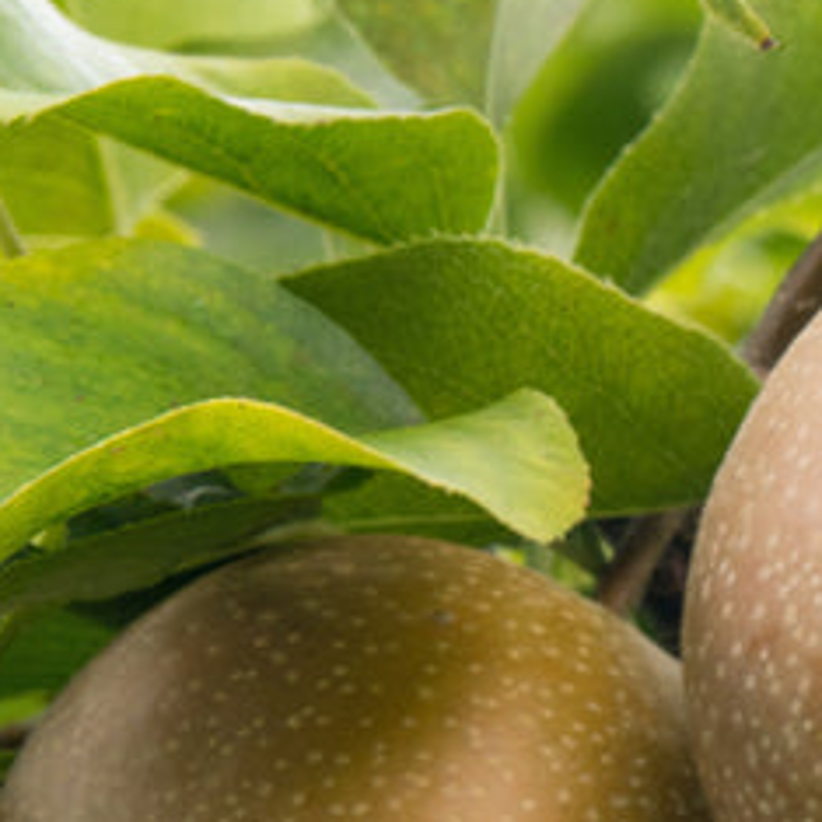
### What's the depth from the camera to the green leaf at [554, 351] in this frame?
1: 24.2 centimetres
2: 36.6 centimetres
2

